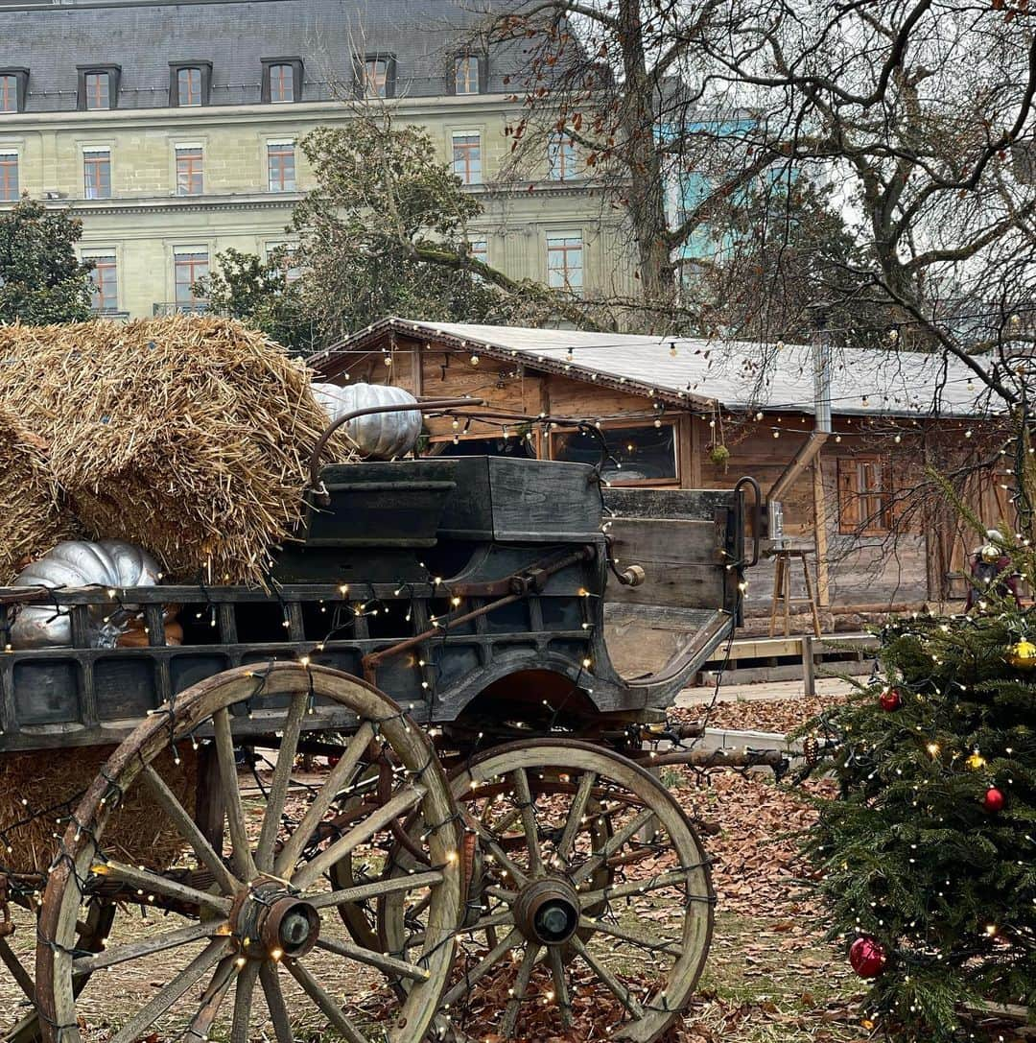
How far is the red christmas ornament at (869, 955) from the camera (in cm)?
484.4
